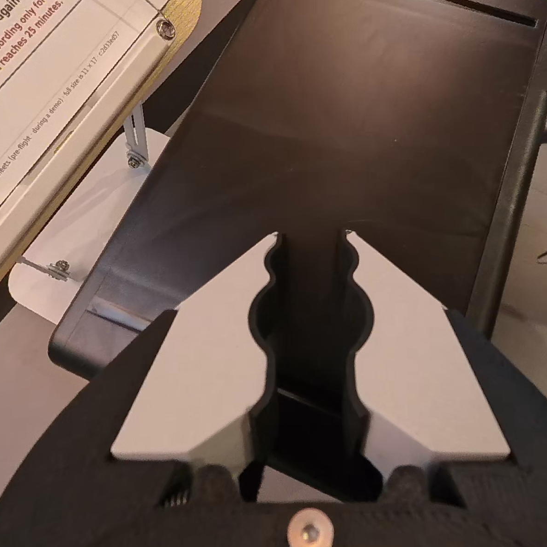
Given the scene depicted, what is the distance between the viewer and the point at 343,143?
16.7 cm

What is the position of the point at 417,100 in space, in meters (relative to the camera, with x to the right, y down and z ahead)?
(0.070, -0.082, 0.169)

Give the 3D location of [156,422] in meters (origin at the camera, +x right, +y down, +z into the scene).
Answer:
(-0.020, 0.027, 0.070)

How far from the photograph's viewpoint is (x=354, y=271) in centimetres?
10.9

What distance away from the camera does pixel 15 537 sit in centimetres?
5.7

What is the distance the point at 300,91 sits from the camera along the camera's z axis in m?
0.18

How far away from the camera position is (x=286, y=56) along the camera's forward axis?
18.7cm

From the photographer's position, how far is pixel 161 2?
10.26 inches

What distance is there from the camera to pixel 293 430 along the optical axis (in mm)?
133

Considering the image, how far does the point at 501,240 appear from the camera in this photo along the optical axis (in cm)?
14.4

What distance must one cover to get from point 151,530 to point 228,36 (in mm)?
542

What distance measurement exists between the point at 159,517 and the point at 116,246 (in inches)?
5.13

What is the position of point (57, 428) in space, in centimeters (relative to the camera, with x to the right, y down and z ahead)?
(-3.8, 2.8, 7.1)

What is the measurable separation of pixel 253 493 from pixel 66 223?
0.32 m

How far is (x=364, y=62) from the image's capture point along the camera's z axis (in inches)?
7.08
